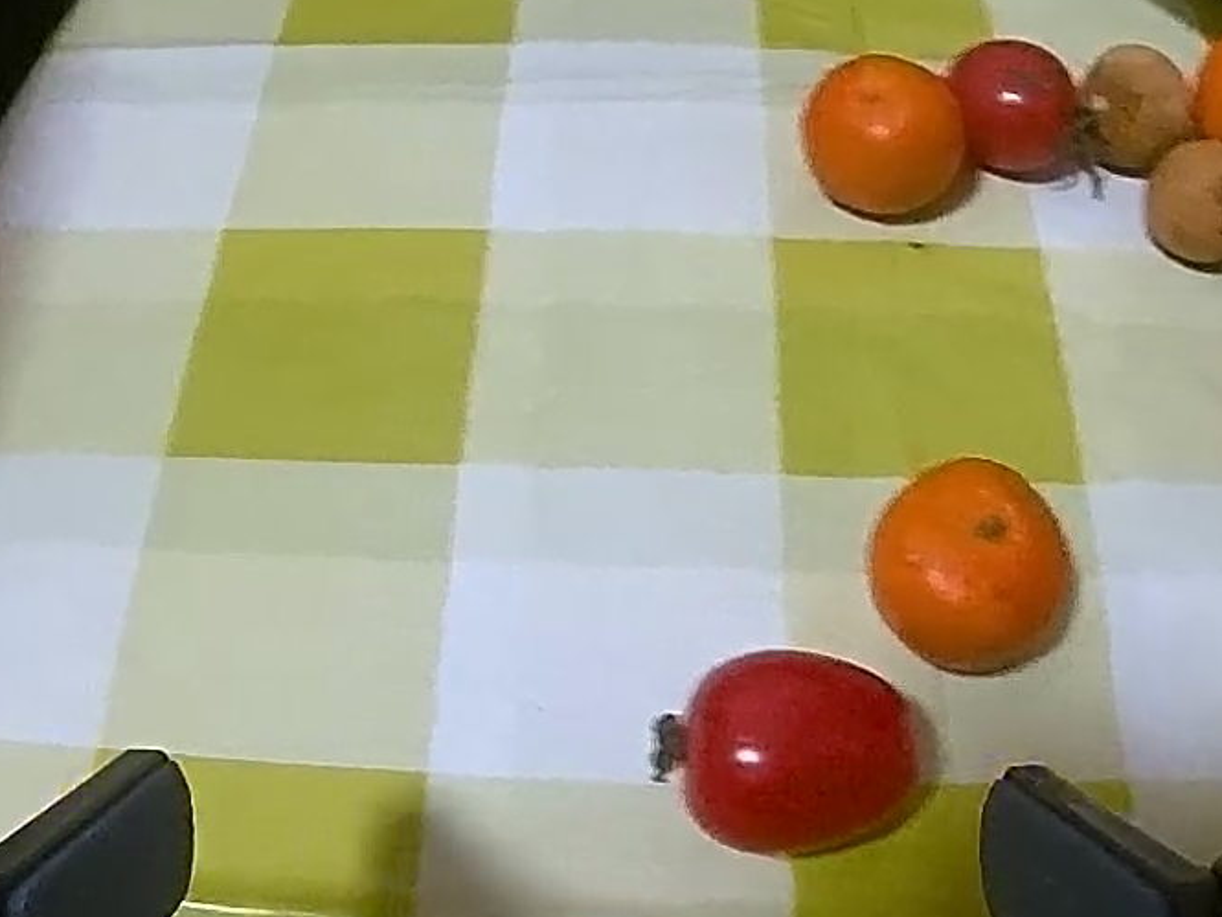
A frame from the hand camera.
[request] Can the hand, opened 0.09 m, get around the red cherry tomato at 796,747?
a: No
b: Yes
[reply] b
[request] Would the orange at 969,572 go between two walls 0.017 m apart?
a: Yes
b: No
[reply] b
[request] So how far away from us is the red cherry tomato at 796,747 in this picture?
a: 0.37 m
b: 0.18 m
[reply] b
